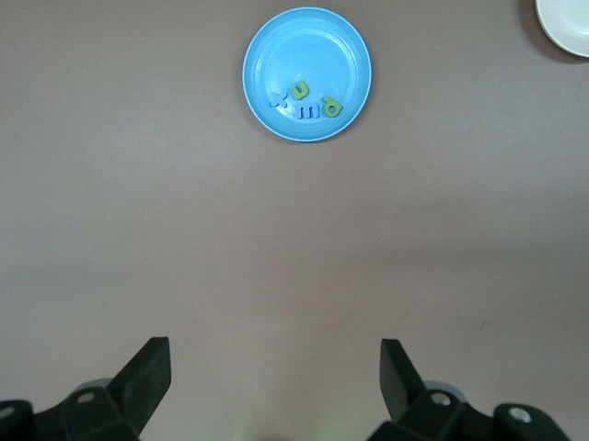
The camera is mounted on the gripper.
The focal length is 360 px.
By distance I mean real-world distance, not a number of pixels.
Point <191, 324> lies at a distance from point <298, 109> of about 42.7 cm.
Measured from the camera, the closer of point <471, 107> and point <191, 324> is point <471, 107>.
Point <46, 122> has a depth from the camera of 60.5 cm.
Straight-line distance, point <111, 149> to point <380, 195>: 46.5 cm.
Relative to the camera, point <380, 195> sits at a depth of 60.0 cm.
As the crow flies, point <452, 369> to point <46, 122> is 83.9 cm.
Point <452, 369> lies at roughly 64.7 cm from the camera.
